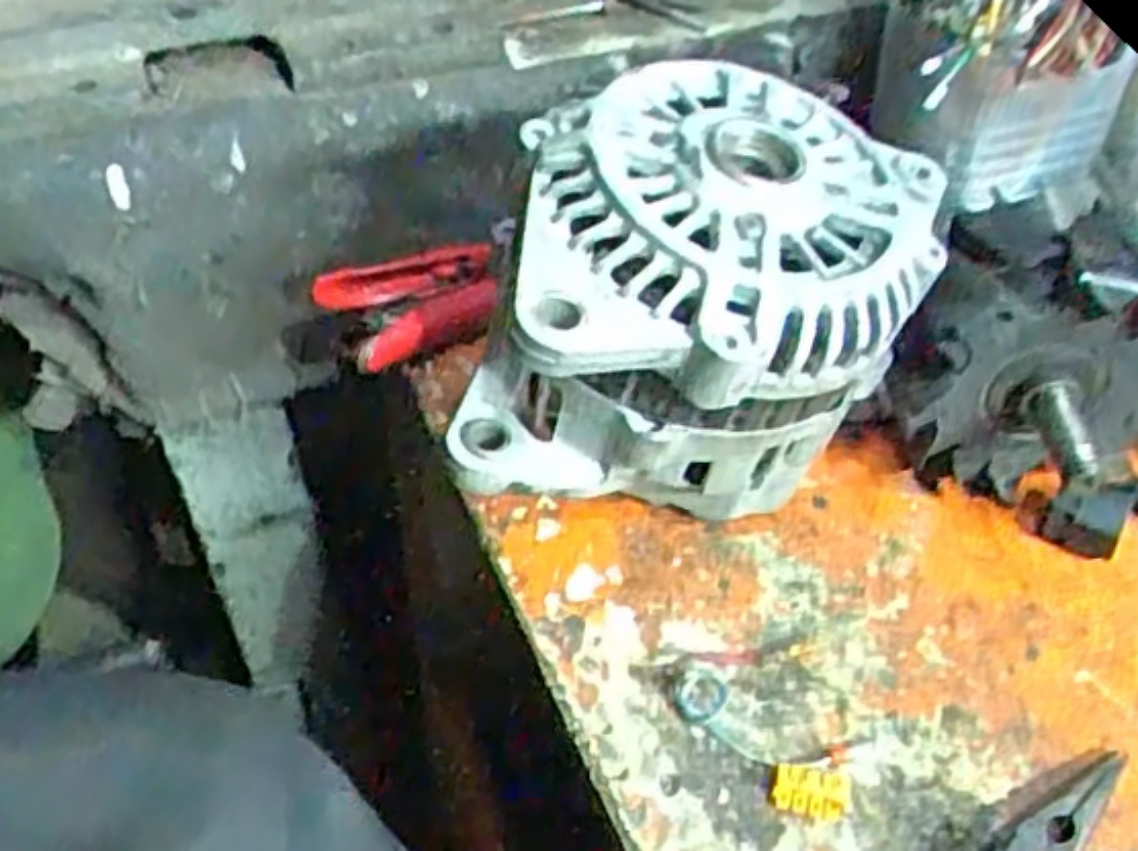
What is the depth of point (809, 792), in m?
0.369
